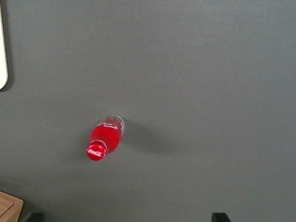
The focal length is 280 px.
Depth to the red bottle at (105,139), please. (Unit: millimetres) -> About 475mm.
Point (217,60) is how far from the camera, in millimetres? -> About 583mm.
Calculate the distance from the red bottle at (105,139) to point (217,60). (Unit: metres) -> About 0.284m.
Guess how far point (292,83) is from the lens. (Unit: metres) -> About 0.592m.
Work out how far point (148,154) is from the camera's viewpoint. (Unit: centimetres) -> About 61.5cm.
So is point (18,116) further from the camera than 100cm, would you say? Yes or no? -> No.
